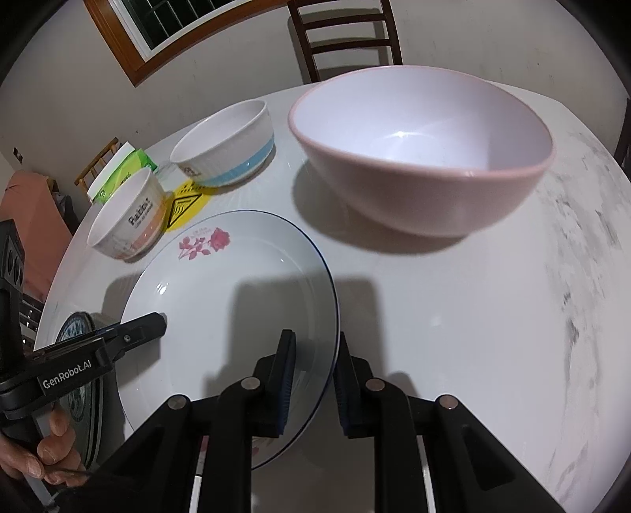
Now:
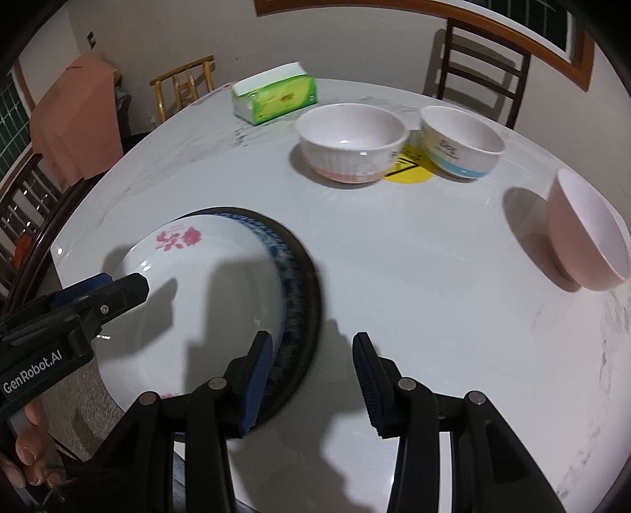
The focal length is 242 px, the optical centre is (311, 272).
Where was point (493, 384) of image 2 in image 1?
hidden
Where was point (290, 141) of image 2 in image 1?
hidden
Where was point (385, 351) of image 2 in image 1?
[144, 406]
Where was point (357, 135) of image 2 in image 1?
hidden
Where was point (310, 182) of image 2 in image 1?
[123, 264]
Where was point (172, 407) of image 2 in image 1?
on the gripper
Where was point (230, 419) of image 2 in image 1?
on the gripper
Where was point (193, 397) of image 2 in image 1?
on the gripper
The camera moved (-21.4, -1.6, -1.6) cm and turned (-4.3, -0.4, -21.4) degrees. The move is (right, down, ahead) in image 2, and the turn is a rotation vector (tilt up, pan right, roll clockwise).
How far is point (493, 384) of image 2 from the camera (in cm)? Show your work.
Same point in image 1: hidden, so can't triangulate
Estimated depth ≈ 13.3 cm
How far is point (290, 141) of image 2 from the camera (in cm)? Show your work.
Same point in image 1: hidden, so can't triangulate
Estimated depth ≈ 30.6 cm
